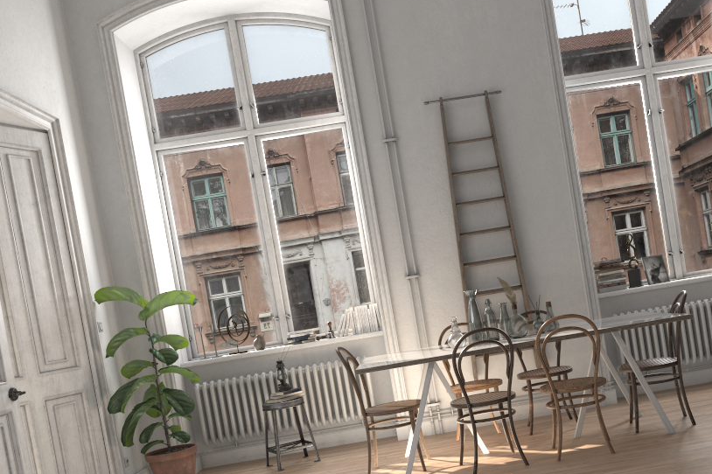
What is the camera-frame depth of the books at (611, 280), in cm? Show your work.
Opposite edges: (597, 282), (626, 281)
Real span across the line of sight: about 26.2 cm
Span in the image = sqrt((626 - 597)^2 + (282 - 281)^2) = 29 px
Focal length: about 780 px
Distance = focal length * real span / span in the image = 780 * 26.2 / 29 = 704.7 cm
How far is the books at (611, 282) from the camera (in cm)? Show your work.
Opposite edges: (597, 283), (626, 282)
Real span across the line of sight: about 26.5 cm
Span in the image = sqrt((626 - 597)^2 + (283 - 282)^2) = 29 px
Distance = focal length * real span / span in the image = 780 * 26.5 / 29 = 712.8 cm
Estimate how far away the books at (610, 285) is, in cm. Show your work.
Opposite edges: (597, 286), (626, 282)
Real span across the line of sight: about 26.8 cm
Span in the image = sqrt((626 - 597)^2 + (286 - 282)^2) = 29 px
Distance = focal length * real span / span in the image = 780 * 26.8 / 29 = 720.8 cm
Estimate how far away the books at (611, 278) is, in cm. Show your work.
Opposite edges: (598, 277), (625, 278)
Real span across the line of sight: about 25.0 cm
Span in the image = sqrt((625 - 598)^2 + (278 - 277)^2) = 27 px
Distance = focal length * real span / span in the image = 780 * 25.0 / 27 = 722.2 cm
